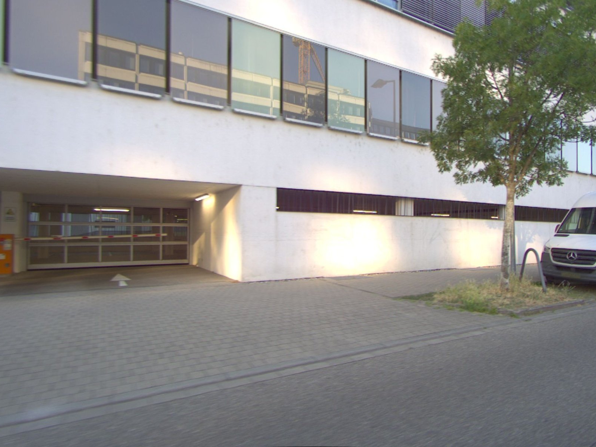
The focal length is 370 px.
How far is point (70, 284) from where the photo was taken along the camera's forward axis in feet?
26.6

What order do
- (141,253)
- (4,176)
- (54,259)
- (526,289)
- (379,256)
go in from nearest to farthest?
1. (526,289)
2. (4,176)
3. (379,256)
4. (54,259)
5. (141,253)

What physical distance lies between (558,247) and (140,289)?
9802 millimetres

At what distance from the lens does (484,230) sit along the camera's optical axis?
13.6 metres

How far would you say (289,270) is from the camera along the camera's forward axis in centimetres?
969

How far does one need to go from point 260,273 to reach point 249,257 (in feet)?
1.66

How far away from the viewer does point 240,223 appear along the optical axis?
9.09 metres

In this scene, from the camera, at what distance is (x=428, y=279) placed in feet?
29.7

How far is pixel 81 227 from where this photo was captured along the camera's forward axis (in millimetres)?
12419

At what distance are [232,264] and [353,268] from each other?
3.51 meters

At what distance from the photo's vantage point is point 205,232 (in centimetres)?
1205

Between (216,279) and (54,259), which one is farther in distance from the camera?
(54,259)

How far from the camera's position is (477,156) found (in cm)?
740

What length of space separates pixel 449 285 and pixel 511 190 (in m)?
2.26

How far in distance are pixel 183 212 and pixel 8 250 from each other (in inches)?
203

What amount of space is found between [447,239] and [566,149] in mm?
8765

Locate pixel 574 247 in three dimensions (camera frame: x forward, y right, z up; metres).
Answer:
(8.49, 6.67, -0.56)

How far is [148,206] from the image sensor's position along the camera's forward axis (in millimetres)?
13377

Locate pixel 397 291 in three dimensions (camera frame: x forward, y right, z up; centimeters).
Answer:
(757, 210, -136)

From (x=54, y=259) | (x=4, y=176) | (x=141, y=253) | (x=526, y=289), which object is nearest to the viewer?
(x=526, y=289)

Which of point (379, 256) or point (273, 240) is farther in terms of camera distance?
point (379, 256)

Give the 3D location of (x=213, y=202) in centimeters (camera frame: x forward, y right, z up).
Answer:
(1127, -255, 60)

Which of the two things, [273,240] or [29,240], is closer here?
[273,240]
